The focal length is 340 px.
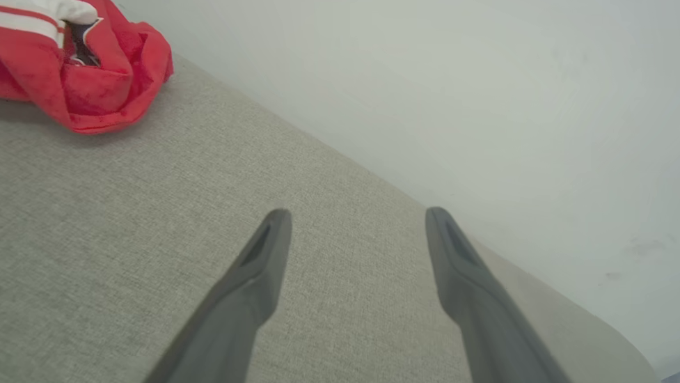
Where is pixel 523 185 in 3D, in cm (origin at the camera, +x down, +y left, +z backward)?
(-1.2, -36.3, -64.1)

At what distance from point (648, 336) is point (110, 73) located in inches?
48.57

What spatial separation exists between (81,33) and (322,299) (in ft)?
0.879

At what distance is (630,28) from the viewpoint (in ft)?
1.565

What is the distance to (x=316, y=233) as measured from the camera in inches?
12.11

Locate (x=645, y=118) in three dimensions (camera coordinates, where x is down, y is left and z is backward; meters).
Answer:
(-0.131, -0.537, -0.537)

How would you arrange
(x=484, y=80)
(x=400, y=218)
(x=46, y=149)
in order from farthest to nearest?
(x=484, y=80) > (x=400, y=218) > (x=46, y=149)

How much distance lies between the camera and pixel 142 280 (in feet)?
0.679

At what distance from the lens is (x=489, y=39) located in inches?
20.50

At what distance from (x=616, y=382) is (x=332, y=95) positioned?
606mm

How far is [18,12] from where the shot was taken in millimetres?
220

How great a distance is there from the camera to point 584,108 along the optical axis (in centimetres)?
54.8

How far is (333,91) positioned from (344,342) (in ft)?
1.522

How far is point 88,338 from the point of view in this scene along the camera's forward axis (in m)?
0.176

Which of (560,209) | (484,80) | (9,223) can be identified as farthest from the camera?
(560,209)

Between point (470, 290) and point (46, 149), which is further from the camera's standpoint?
point (46, 149)

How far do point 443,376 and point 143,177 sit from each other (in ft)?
0.908

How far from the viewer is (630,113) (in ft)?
1.766

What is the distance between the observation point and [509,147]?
605 millimetres

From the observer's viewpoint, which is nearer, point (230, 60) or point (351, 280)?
point (351, 280)

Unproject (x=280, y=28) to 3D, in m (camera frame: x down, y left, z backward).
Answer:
(-0.269, 0.097, -0.569)

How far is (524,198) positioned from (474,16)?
0.362m

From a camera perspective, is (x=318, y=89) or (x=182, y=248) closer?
(x=182, y=248)
